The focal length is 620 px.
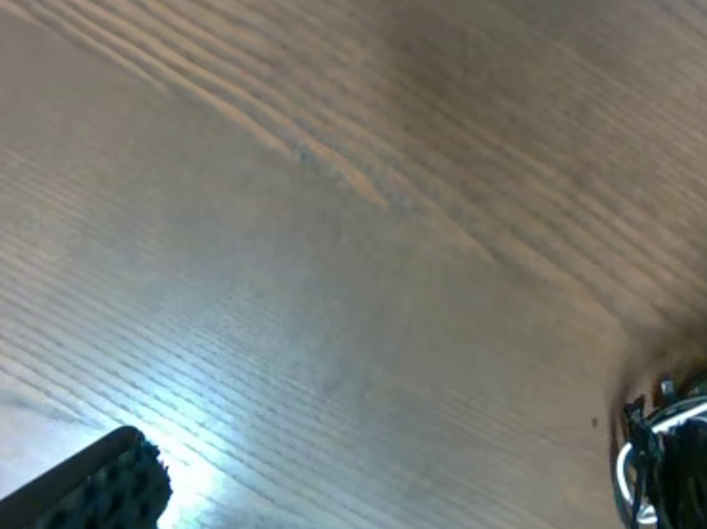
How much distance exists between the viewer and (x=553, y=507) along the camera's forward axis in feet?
1.21

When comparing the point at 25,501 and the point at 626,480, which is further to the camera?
the point at 626,480

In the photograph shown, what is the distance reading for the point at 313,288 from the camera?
1.180 feet

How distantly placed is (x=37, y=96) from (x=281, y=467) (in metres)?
0.25

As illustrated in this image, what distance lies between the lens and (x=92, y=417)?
355 mm

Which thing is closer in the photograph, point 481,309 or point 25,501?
point 25,501

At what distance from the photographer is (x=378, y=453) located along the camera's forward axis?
364 millimetres

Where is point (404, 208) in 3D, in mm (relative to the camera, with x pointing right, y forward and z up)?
(31, 361, 33)

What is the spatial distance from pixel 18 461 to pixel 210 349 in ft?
0.38

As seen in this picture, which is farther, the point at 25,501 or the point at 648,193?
the point at 648,193

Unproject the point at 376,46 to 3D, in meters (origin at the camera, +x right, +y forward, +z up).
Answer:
(0.014, 0.358, 0.128)

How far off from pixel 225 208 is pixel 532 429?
222 mm

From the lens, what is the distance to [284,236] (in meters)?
0.36

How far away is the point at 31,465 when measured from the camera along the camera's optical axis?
355 millimetres

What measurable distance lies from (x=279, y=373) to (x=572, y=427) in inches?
7.05

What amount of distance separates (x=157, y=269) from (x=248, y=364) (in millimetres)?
73

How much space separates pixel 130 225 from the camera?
354 millimetres

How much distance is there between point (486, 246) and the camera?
364 mm

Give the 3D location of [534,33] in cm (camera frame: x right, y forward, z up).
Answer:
(11.0, 36.2, 14.1)

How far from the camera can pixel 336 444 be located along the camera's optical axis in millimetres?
362

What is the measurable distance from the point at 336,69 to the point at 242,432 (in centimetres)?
21.4
